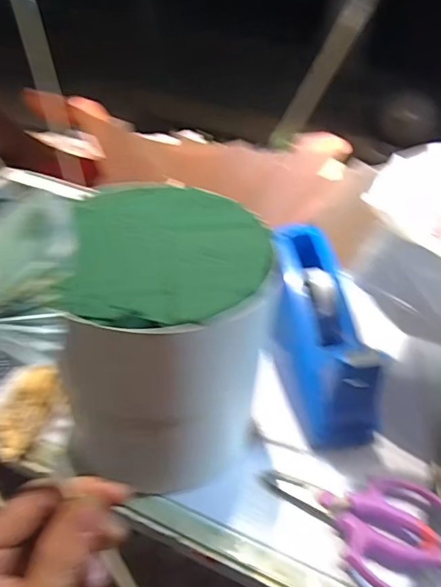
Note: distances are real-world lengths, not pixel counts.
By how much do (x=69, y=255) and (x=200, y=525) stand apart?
27.3cm

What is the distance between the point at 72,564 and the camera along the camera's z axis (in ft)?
0.674

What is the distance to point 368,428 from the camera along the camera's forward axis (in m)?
0.432

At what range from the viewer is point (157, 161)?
88.1 centimetres

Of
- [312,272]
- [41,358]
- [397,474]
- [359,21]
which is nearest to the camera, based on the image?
[41,358]

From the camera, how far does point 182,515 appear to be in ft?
1.253

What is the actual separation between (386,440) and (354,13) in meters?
0.346

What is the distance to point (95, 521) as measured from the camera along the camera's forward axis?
211mm

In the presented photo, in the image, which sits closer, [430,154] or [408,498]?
[408,498]

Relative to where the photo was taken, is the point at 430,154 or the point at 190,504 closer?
the point at 190,504

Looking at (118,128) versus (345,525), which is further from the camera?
(118,128)

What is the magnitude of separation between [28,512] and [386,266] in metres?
0.320

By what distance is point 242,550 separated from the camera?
36.9 centimetres

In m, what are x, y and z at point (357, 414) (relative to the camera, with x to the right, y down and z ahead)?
(0.124, 0.109, 0.426)

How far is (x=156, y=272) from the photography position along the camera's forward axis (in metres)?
0.305

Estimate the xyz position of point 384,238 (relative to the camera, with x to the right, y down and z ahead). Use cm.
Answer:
(13.1, -4.4, 38.5)

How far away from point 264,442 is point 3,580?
0.863 ft

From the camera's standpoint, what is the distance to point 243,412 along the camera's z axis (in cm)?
41.9

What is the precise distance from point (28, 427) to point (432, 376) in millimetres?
409

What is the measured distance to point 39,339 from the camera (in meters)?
0.199

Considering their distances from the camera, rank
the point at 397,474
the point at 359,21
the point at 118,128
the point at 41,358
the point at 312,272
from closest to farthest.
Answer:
the point at 41,358 → the point at 359,21 → the point at 397,474 → the point at 312,272 → the point at 118,128

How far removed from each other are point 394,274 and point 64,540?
0.318 m

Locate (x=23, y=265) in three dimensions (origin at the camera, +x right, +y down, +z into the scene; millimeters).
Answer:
(-78, -11, 195)
